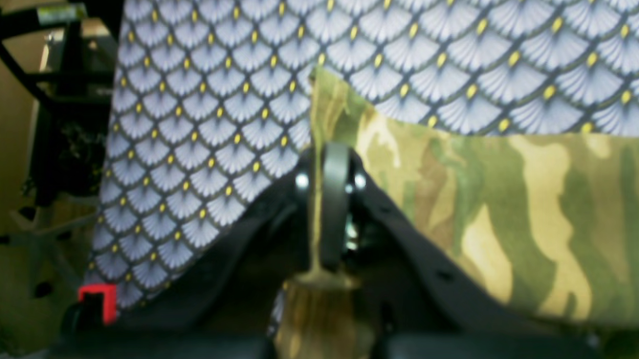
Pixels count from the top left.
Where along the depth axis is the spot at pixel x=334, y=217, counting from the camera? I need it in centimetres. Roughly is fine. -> Maybe 10 cm.
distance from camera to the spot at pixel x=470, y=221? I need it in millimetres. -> It's about 150 mm away.
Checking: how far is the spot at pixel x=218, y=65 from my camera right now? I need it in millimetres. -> I'd estimate 225 mm.
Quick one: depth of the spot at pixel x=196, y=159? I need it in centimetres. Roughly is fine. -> The camera is 22 cm from the spot at pixel x=196, y=159.
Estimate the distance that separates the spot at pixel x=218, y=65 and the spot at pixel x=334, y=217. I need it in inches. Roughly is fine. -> It comes to 7 in.
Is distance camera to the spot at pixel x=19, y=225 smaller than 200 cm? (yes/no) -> Yes
